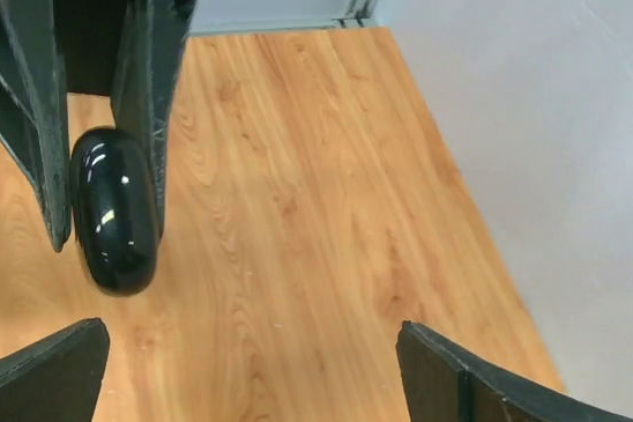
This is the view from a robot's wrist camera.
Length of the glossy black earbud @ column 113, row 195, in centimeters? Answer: Along its longest axis, the glossy black earbud @ column 113, row 195 measures 5.1 cm.
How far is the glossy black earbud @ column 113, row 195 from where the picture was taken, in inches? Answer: The depth of the glossy black earbud @ column 113, row 195 is 5.7 in.
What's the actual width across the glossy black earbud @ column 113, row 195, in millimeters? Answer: Side to side, the width of the glossy black earbud @ column 113, row 195 is about 24 mm.
